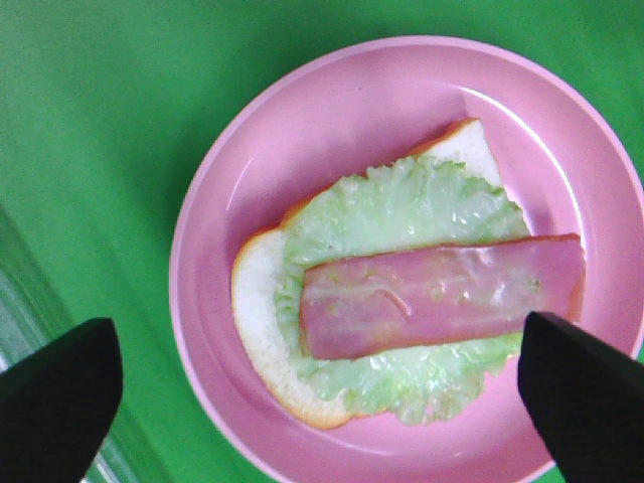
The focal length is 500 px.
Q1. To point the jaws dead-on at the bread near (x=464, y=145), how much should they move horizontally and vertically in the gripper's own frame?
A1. right: 63 millimetres and up: 27 millimetres

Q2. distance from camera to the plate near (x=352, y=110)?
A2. 220 millimetres

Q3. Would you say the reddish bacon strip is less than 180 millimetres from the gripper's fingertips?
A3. yes

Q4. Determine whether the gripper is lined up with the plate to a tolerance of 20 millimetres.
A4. no

